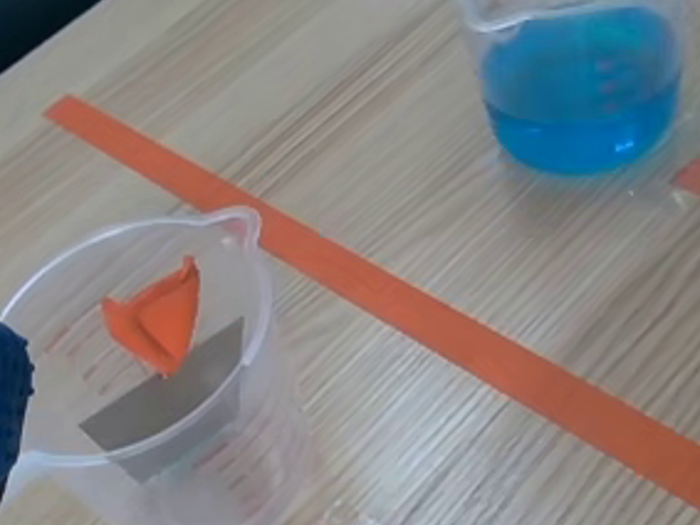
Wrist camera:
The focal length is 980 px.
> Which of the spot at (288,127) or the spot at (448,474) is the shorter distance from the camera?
the spot at (448,474)
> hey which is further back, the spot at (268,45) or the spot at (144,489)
the spot at (268,45)
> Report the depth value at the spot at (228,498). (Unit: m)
0.293 meters
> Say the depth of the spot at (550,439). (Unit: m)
0.323 meters
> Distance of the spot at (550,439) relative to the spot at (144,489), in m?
0.136 meters
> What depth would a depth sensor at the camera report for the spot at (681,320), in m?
0.344 meters
